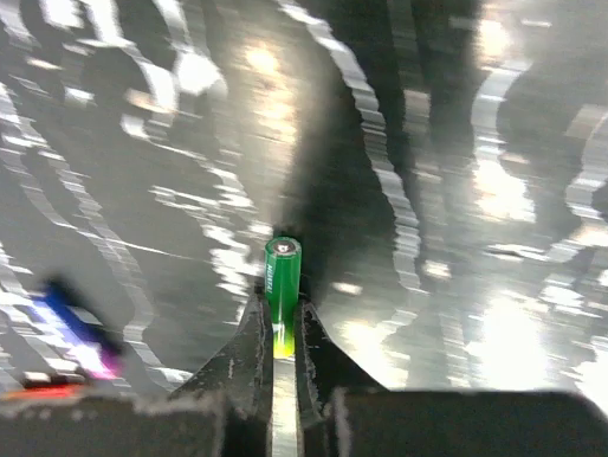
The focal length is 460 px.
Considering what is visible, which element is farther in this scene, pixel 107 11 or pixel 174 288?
pixel 174 288

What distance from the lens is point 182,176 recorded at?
12.9 centimetres

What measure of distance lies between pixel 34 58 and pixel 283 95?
0.210ft

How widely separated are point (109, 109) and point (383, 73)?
7.1 centimetres

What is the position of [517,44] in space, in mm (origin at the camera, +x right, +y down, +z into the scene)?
(43, -37, 96)

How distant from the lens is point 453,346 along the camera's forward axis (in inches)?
5.79

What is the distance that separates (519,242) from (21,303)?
0.18m

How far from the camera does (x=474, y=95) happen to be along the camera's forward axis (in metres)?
0.10

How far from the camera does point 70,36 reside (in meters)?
0.11

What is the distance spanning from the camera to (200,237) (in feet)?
0.46

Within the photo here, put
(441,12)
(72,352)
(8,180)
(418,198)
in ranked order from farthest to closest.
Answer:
(72,352) → (8,180) → (418,198) → (441,12)

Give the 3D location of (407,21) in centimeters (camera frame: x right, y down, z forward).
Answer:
(2.1, -4.2, 9.8)

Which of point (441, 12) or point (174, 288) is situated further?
point (174, 288)

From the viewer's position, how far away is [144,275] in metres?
0.15

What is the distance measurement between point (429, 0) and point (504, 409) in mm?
86

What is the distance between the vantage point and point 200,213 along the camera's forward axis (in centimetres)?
13.5

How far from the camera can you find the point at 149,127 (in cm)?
12.2

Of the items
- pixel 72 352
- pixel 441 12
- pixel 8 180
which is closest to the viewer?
pixel 441 12

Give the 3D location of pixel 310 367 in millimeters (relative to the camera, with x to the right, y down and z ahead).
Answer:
(1, 27, 90)

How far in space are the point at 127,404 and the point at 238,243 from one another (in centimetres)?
10.6

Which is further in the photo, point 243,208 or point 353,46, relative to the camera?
point 243,208

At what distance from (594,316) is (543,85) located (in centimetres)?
7.1

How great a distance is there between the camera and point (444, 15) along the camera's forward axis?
9.6cm
